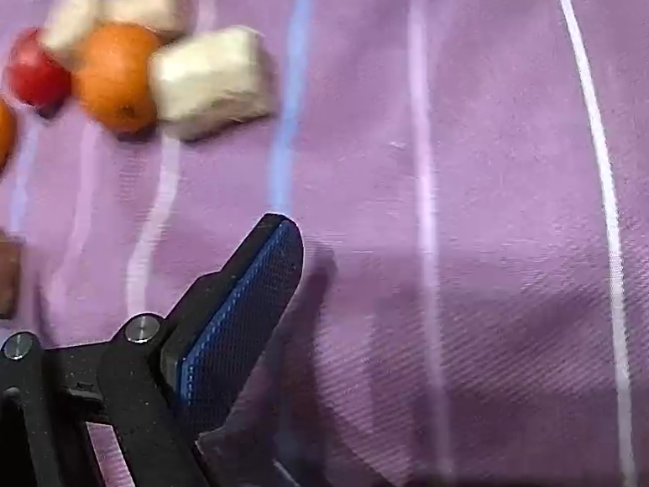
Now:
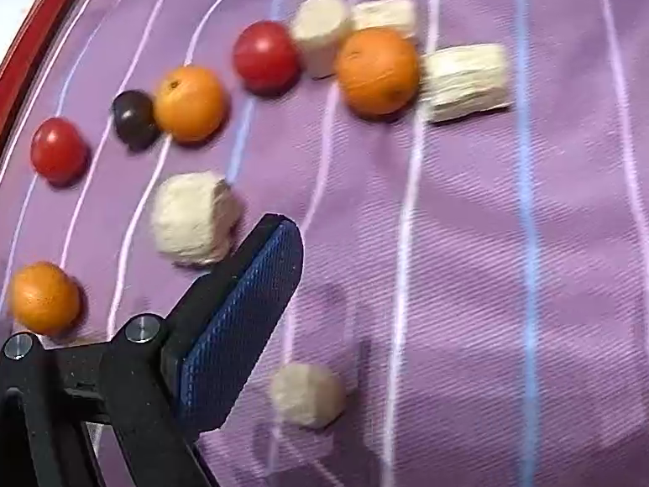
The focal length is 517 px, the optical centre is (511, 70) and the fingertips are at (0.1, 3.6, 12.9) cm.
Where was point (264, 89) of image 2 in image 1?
[41, 109]
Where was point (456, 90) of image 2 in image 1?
[186, 99]
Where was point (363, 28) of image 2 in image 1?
[105, 27]
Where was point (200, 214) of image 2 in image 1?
out of view
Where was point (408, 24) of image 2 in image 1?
[161, 13]
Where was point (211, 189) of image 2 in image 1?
out of view
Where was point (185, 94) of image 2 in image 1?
out of view
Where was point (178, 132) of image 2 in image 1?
out of view
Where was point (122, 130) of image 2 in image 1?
out of view
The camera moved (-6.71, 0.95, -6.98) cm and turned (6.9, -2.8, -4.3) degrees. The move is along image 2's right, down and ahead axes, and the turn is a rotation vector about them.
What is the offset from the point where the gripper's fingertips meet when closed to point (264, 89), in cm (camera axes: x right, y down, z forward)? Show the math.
Same point in image 1: (41, 109)
Lens distortion: too large to triangulate
Estimated depth ≈ 22.0 cm
Right of the camera ≈ -11.4 cm
Down from the camera ≈ 0.9 cm
From the fingertips = (right, down, depth) - fingertips = (-11.4, 0.9, 22.0) - (0.1, 3.6, 12.9) = (-11.5, -2.7, 9.1) cm
Would closing now pinch that exact spot? no
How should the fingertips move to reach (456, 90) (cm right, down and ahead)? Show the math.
Same point in image 1: (186, 99)
Lens distortion: too large to triangulate
Estimated depth ≈ 20.2 cm
Right of the camera = (x - centre x) * depth / focal length = (456 - 511) * 20.2 / 517 = -2.1 cm
Down from the camera = (y - centre y) * depth / focal length = (90 - 70) * 20.2 / 517 = 0.8 cm
From the fingertips = (right, down, depth) - fingertips = (-2.1, 0.8, 20.2) - (0.1, 3.6, 12.9) = (-2.2, -2.8, 7.3) cm
Would closing now pinch that exact spot? no
